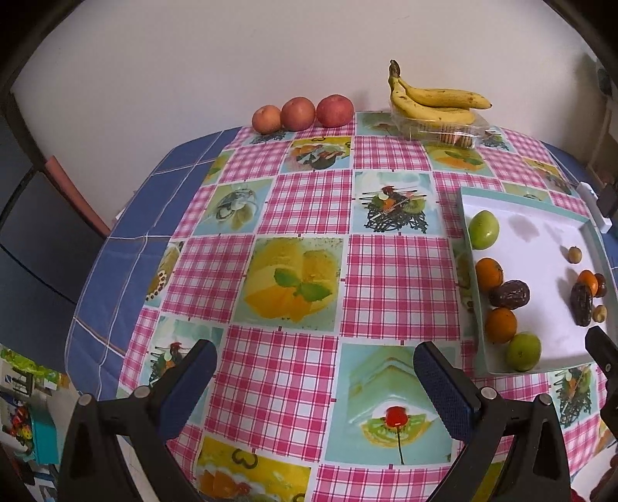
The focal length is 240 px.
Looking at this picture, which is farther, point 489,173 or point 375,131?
point 375,131

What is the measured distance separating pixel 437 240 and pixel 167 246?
396 mm

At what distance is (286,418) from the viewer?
18.4cm

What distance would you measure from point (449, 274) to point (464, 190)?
120 mm

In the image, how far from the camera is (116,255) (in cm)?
37.1

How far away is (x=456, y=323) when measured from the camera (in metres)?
0.201

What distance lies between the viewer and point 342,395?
0.621ft

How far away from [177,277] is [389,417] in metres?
0.312

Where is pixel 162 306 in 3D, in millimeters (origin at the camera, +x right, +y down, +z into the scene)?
(-208, 48, 279)

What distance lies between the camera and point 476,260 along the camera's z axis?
0.223 metres

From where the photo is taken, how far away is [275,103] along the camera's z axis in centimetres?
46.6

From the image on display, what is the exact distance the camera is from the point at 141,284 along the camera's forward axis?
0.310 metres

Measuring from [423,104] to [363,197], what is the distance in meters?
0.239

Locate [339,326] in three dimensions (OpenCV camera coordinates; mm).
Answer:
(26, 53, 225)

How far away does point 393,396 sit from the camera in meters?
0.180

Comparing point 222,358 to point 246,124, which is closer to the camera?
point 222,358

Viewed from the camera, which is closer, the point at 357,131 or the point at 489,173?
the point at 489,173
